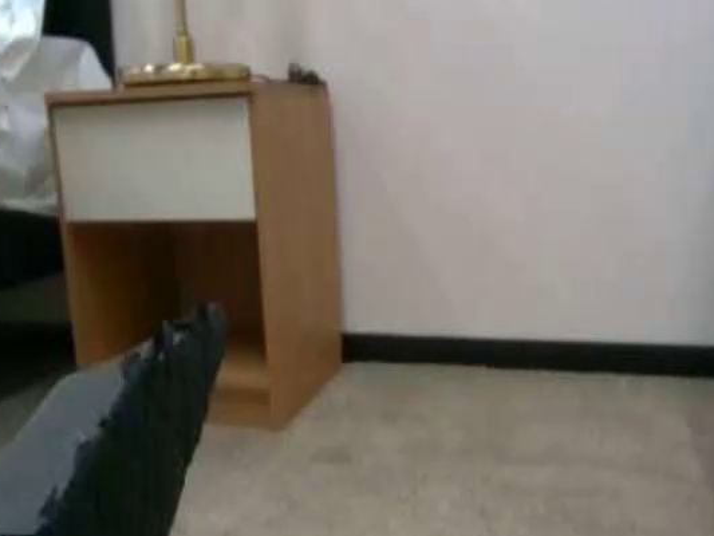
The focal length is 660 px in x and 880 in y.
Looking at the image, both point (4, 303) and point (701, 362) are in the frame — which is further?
point (4, 303)

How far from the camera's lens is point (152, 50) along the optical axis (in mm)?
1496

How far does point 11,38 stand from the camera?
123.0 centimetres

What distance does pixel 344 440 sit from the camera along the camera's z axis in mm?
1079

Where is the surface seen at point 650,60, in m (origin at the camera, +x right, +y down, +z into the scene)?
(0.537, -0.283, 1.155)

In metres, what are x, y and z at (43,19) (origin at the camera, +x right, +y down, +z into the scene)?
(-0.618, -0.368, 1.407)

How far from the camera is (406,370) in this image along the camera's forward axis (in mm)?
1338

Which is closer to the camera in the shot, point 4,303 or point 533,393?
point 533,393

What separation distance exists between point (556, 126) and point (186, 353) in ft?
3.95

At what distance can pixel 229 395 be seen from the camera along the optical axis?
116.4 centimetres

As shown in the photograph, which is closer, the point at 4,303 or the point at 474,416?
the point at 474,416

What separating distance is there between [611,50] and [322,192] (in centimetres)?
58.3

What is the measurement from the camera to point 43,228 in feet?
4.31

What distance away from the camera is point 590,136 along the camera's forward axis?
1.21 m

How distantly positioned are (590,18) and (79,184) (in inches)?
36.66

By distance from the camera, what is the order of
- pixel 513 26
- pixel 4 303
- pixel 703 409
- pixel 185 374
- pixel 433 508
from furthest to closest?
pixel 4 303, pixel 513 26, pixel 703 409, pixel 433 508, pixel 185 374

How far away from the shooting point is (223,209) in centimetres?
110.3

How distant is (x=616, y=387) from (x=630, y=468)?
0.27 meters

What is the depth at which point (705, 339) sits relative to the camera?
3.831ft

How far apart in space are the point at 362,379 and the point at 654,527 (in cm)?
65.5

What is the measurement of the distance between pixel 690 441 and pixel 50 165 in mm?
1160

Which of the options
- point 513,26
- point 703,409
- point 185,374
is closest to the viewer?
point 185,374

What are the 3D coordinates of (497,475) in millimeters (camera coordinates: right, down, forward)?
(210, 231, 936)
